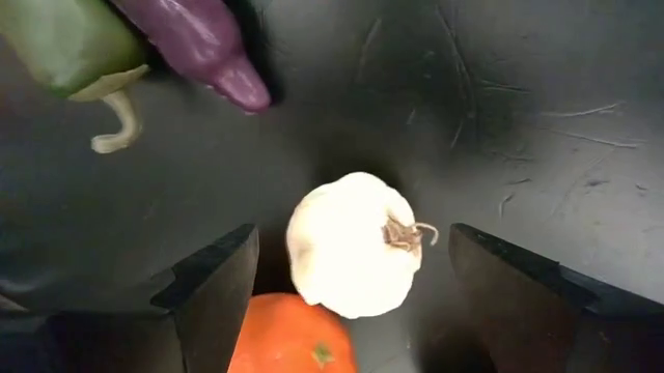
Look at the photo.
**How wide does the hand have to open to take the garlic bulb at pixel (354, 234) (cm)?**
4.4 centimeters

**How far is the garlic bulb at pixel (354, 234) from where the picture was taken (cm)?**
10.5 centimeters

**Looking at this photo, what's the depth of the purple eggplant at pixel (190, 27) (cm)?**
9.5 centimeters

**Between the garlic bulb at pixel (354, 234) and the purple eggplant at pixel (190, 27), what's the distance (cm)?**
7.7 centimeters

